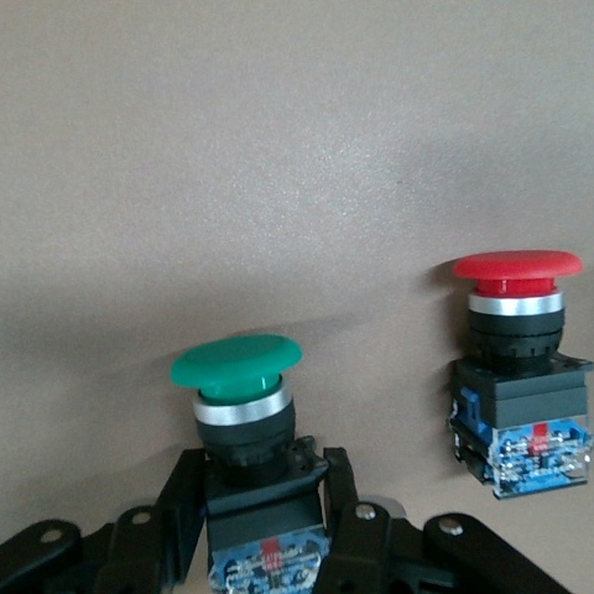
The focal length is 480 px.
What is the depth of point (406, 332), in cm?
16.9
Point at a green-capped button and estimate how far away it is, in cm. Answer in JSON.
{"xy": [235, 370], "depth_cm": 12.8}
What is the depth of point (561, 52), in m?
0.168
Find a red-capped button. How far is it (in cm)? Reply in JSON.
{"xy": [524, 272], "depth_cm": 14.3}
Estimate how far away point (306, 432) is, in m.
0.167
